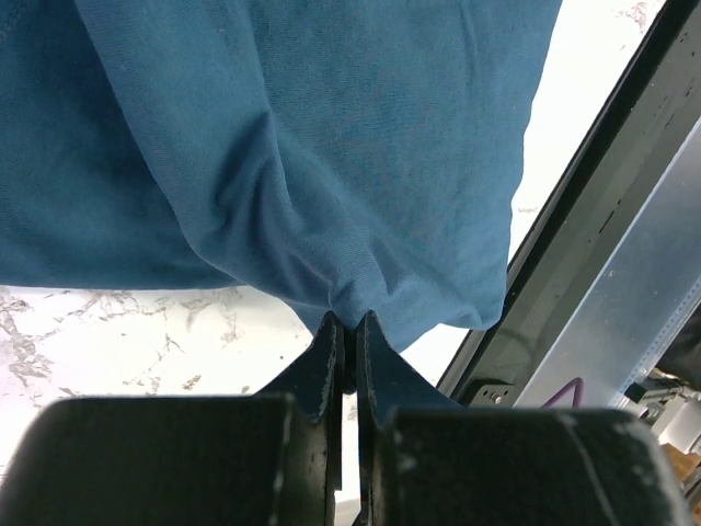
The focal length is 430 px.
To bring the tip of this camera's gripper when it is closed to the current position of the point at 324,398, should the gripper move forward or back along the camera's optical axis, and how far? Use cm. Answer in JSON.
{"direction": "back", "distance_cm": 7.3}

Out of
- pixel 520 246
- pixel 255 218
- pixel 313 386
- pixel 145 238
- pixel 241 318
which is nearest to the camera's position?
pixel 313 386

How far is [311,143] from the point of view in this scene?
156 millimetres

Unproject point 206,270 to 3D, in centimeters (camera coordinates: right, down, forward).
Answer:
(-6.3, 0.2, 18.0)

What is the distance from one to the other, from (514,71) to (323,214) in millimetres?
106

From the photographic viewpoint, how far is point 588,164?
34.1cm

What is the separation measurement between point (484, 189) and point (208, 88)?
122mm

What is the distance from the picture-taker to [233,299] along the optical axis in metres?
0.215

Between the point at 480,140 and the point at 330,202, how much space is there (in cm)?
7.9

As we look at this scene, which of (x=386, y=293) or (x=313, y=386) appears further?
(x=386, y=293)

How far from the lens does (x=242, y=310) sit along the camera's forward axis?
22.1 centimetres

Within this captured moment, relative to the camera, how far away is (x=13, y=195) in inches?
5.17

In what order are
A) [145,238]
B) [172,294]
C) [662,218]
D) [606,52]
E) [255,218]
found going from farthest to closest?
1. [662,218]
2. [606,52]
3. [172,294]
4. [145,238]
5. [255,218]

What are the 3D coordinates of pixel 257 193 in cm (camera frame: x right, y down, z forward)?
(-3.1, -2.2, 13.6)

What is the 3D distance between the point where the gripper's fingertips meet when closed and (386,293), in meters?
0.015

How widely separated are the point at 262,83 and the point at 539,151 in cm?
22.4

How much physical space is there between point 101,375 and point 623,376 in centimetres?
73.2

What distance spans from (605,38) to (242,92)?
26.6cm

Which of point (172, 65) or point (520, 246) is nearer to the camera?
point (172, 65)

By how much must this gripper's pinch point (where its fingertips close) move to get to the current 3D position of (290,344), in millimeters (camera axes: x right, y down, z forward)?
(-37, 28, 102)

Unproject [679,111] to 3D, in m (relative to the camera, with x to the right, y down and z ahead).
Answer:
(0.284, -0.135, 0.373)

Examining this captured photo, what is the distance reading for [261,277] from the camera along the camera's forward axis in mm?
146

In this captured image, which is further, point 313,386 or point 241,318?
point 241,318

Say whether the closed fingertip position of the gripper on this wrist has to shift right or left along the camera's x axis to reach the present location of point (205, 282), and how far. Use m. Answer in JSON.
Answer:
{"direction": "left", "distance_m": 0.063}

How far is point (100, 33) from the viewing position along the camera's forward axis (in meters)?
0.107

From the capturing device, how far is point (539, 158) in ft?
0.987

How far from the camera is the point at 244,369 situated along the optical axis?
0.240 meters
